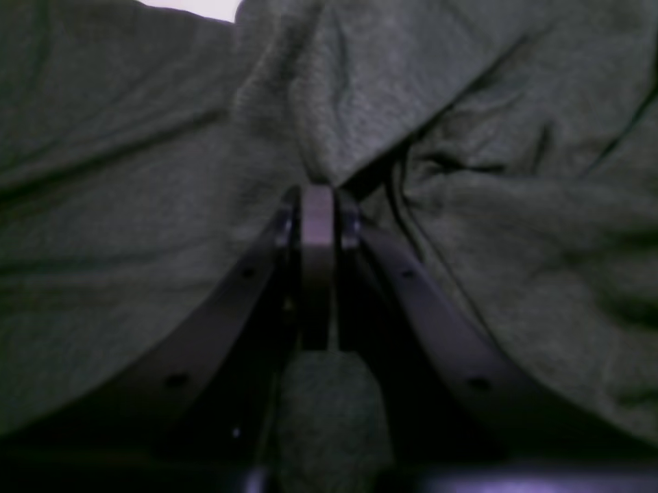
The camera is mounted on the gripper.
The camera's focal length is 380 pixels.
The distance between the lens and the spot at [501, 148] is 14 cm.
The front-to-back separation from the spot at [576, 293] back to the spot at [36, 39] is 3 cm.
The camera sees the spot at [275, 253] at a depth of 9 cm.
